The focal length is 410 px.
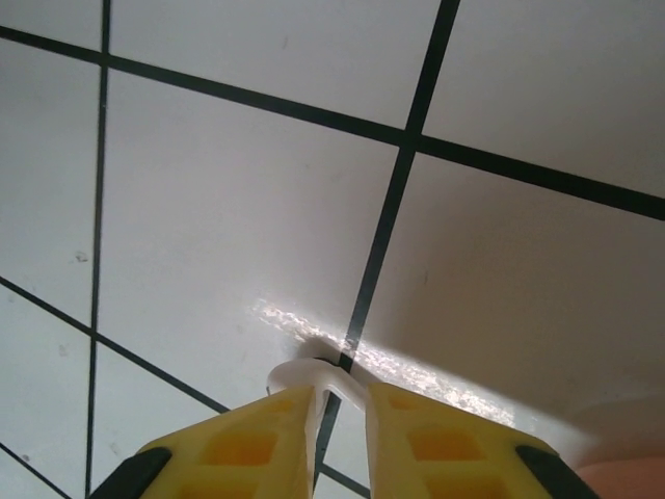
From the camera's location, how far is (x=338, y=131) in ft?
0.33

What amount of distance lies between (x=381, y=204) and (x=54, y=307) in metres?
0.15

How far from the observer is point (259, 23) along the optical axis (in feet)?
0.34

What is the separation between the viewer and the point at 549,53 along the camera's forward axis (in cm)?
7.9

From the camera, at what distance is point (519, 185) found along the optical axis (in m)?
0.09

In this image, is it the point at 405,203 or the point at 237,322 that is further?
the point at 237,322

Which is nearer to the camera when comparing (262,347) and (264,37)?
(264,37)

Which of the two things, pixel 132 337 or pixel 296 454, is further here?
pixel 132 337

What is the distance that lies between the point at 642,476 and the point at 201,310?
0.12m

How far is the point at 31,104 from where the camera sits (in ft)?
0.47

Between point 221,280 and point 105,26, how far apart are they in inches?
3.32

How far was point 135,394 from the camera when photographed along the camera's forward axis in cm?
15.7

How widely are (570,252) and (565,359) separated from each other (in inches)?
0.96

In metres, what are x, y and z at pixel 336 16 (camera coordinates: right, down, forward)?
(0.001, -0.055, 0.094)

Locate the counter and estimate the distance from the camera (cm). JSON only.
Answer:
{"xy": [207, 207], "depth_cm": 12.2}

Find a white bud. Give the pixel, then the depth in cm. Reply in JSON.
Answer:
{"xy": [313, 376], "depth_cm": 11.2}

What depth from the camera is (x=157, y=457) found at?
6.1 cm

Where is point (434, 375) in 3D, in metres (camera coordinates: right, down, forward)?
(0.026, 0.031, 0.104)

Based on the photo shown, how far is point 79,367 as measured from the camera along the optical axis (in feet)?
0.55
